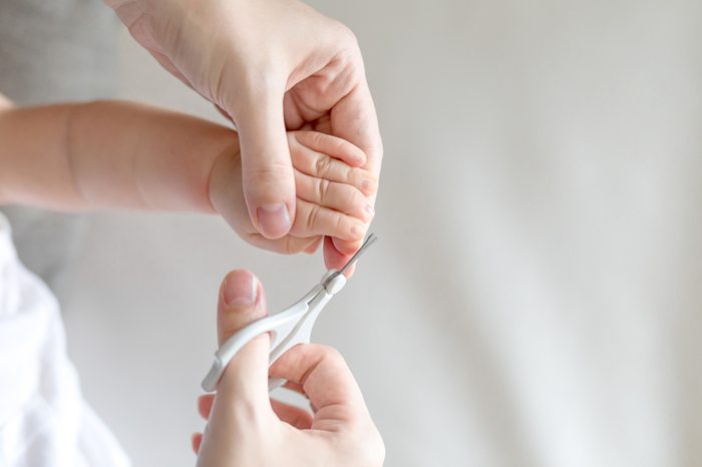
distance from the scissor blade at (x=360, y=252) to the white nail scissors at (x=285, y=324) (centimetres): 4.9
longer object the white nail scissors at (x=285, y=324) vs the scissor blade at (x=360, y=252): white nail scissors
